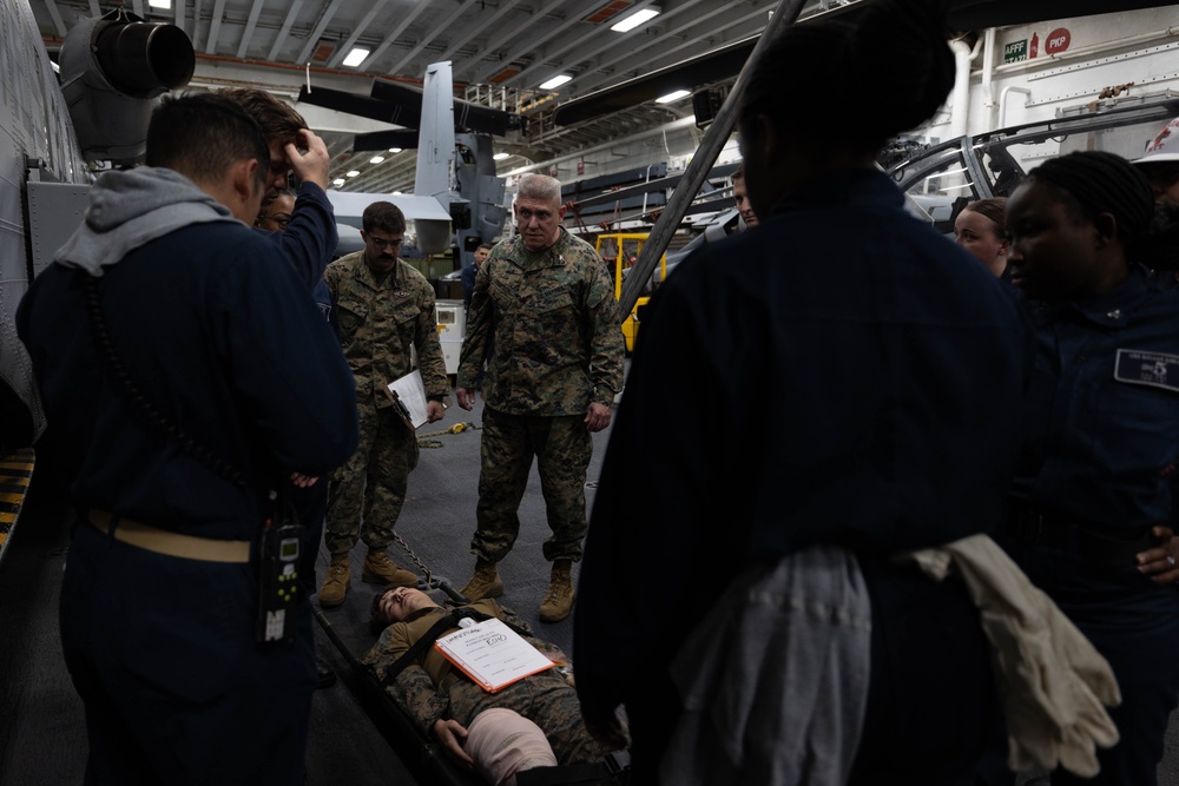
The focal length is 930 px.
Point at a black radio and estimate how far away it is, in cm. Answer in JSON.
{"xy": [278, 582], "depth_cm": 149.8}
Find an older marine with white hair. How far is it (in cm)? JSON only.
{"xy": [540, 387], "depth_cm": 310.7}
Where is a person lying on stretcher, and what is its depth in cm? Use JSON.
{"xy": [460, 693], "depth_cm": 225.1}
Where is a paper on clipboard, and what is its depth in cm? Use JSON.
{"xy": [492, 654], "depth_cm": 236.6}
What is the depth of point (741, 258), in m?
1.169
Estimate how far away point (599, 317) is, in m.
3.158
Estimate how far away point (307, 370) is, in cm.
146.1
